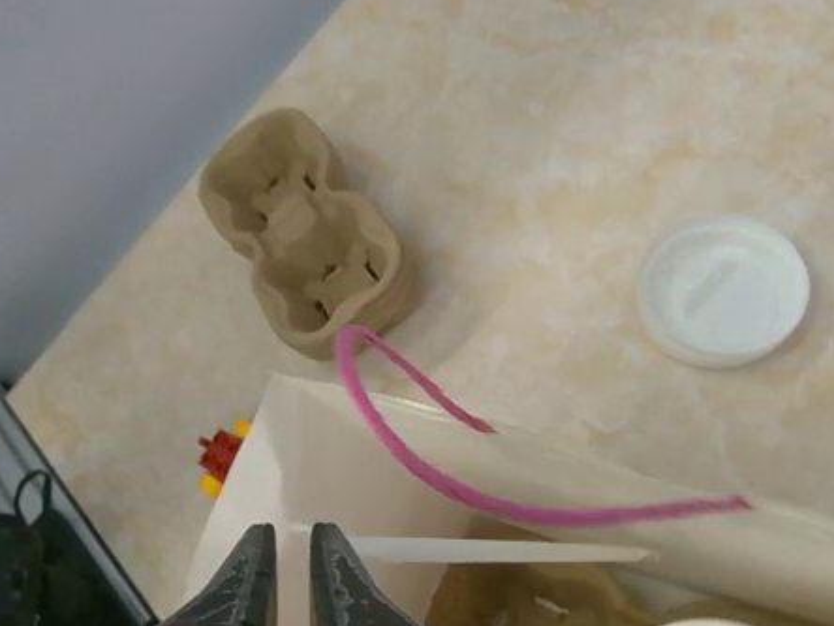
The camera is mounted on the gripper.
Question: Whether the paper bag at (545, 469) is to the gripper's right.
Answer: yes

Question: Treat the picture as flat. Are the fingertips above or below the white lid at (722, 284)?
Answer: below

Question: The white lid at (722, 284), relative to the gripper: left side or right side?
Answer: right

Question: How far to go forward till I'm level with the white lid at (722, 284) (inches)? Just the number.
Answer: 11.5

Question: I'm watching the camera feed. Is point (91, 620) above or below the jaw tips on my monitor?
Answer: below

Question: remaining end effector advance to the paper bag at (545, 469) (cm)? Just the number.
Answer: 8.3

